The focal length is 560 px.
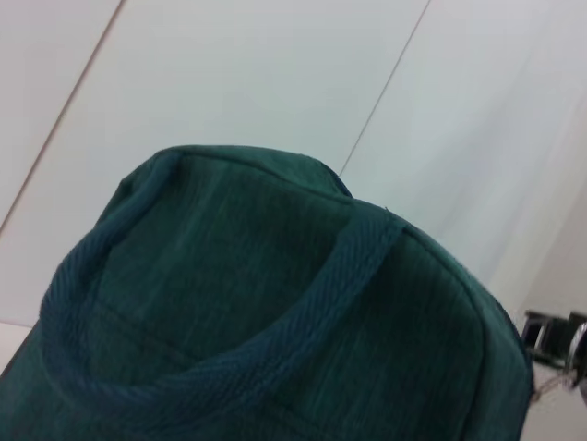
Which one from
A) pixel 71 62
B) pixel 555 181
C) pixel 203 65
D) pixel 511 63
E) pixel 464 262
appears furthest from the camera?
pixel 555 181

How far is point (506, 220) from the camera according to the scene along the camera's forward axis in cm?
126.5

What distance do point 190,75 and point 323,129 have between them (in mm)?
215

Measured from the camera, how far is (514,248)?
4.524 ft

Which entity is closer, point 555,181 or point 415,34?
point 415,34

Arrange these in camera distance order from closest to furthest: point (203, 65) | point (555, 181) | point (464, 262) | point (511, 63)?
point (203, 65)
point (511, 63)
point (464, 262)
point (555, 181)

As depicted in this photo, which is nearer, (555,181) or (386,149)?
(386,149)

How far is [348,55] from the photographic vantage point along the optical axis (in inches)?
26.69

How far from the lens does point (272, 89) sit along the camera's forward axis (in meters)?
0.605

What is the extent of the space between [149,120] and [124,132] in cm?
2.7

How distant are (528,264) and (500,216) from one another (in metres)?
0.347

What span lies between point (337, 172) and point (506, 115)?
48.4 centimetres

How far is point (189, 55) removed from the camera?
1.694 feet

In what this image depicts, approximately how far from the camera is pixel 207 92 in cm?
54.4

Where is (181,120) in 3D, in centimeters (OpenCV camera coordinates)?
(-10.6, -9.5, 53.3)

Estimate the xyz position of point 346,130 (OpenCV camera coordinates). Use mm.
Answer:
(68, -116, 726)

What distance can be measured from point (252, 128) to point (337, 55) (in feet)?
0.485

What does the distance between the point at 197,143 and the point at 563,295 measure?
54.00 inches

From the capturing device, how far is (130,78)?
481mm

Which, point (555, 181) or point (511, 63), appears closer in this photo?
point (511, 63)

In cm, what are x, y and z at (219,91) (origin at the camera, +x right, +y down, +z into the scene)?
(-7.3, -12.7, 55.4)

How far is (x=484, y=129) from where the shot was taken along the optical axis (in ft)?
3.322

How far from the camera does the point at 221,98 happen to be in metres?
0.560
